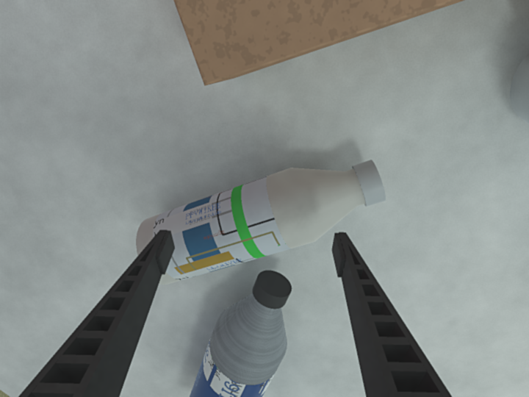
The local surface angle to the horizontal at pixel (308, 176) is 74°.
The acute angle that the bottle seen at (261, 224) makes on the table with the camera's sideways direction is 22°.
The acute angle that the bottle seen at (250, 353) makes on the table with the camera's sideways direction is 72°.
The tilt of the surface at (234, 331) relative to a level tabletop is 51°.
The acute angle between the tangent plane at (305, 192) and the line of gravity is 44°.
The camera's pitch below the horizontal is 65°.
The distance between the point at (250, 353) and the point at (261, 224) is 4.5 inches.
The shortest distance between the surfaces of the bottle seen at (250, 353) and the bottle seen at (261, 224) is 0.7 inches.
